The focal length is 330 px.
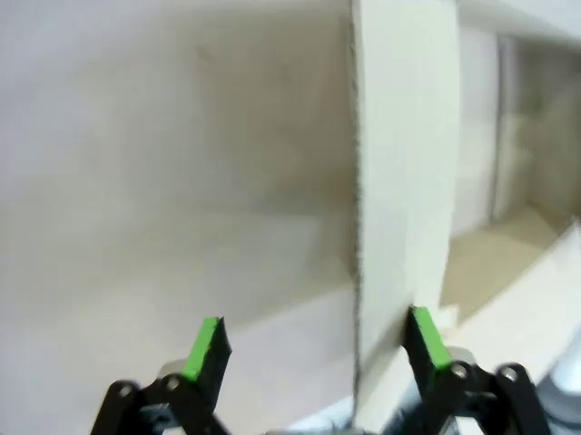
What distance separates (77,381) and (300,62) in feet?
1.000

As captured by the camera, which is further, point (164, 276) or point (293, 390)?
point (293, 390)

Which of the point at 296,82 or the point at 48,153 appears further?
the point at 296,82

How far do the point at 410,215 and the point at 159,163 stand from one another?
15.3 centimetres

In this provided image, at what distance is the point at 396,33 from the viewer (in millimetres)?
85

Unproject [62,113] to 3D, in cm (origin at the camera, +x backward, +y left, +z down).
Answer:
(-14.8, 13.7, -7.0)

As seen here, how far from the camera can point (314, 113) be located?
230 millimetres

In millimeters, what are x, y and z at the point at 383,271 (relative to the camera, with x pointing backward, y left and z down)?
(-116, -32, 14)

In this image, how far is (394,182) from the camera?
104mm

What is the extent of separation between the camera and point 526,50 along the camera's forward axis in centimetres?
32.1

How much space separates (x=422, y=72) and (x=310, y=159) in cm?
15.0

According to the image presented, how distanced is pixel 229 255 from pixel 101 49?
0.551 feet

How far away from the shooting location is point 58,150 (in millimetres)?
155

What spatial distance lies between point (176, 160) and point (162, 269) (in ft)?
0.254

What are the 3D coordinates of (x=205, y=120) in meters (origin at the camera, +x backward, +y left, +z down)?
(-0.194, 0.058, -0.073)

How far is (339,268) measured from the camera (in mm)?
304

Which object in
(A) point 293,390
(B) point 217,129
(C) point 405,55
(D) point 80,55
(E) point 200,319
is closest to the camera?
(C) point 405,55

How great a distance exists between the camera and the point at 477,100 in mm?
311

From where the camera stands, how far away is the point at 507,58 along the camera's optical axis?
0.311 meters

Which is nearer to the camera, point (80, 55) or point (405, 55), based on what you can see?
point (405, 55)

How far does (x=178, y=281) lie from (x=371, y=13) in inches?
8.23

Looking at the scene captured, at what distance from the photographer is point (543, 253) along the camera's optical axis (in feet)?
1.013

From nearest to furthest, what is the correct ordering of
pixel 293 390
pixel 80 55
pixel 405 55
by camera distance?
pixel 405 55 → pixel 80 55 → pixel 293 390
